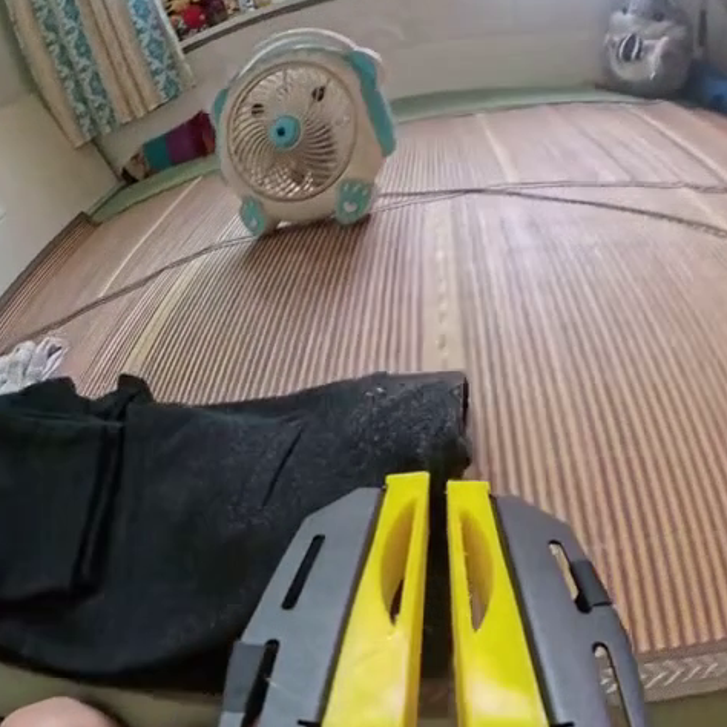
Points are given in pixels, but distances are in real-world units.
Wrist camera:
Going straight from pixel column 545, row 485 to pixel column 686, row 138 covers one thousand one hundred forty-seven millimetres.
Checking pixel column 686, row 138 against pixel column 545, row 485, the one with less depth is pixel column 545, row 485.
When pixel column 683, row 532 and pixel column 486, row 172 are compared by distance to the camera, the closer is pixel column 683, row 532.
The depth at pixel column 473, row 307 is five hundred thirty-five millimetres.
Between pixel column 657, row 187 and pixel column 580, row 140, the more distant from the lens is pixel column 580, row 140.
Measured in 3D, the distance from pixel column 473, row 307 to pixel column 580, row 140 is seven hundred sixty-two millimetres.
